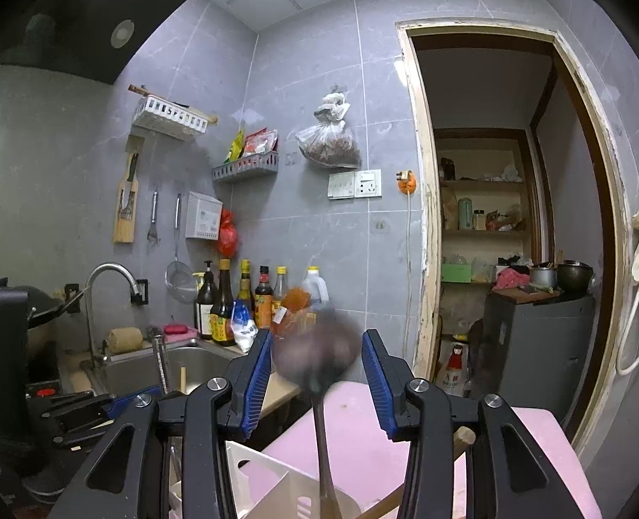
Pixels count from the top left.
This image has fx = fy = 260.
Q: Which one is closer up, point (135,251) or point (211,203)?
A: Point (135,251).
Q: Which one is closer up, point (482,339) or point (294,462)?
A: Point (294,462).
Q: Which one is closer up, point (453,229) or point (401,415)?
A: Point (401,415).
